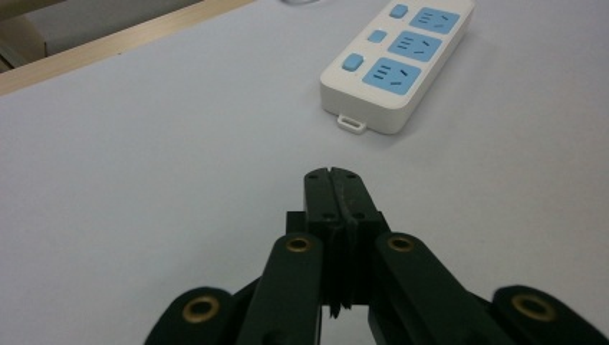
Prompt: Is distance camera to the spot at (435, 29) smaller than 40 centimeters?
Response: yes

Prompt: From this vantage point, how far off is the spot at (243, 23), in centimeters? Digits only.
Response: 35.3

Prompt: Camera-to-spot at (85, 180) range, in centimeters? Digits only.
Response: 24.3

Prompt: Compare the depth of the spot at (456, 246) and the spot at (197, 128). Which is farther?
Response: spot at (197, 128)

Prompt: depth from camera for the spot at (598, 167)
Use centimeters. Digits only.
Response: 20.6

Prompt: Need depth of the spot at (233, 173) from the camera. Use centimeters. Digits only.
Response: 23.3

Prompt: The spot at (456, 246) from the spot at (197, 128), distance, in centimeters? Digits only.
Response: 21.3

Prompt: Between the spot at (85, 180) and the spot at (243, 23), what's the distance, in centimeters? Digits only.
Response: 23.1

